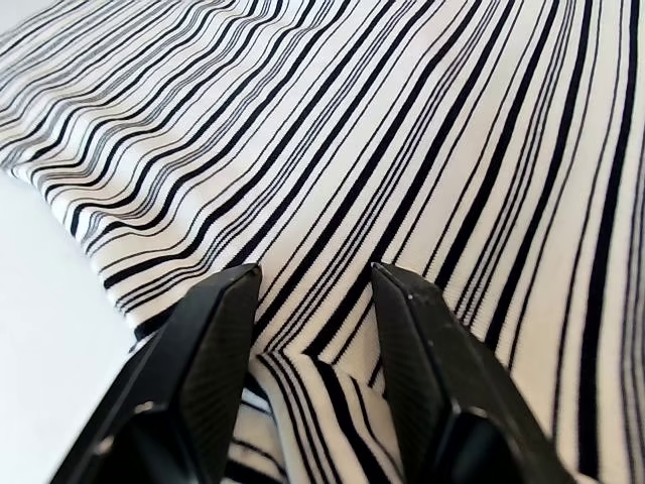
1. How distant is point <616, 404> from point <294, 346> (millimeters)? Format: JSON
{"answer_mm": 81}
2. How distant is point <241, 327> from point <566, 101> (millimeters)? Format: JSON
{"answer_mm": 156}
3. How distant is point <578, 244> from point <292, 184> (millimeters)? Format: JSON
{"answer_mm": 101}
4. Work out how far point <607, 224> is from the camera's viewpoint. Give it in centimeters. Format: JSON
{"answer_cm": 9.8}
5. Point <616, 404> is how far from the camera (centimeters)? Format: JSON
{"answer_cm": 7.2}
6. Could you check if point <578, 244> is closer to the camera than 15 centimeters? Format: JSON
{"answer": true}
